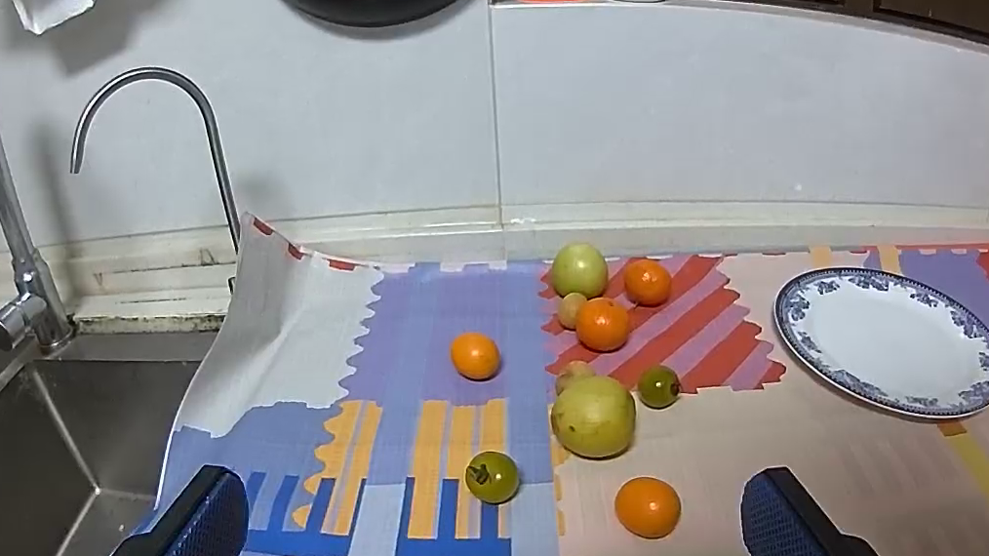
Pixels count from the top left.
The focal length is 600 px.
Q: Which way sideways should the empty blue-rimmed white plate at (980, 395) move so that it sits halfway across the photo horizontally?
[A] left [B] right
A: A
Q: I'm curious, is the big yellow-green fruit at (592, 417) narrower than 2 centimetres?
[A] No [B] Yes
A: A
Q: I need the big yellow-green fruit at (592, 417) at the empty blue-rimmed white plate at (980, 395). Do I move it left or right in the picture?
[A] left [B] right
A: B
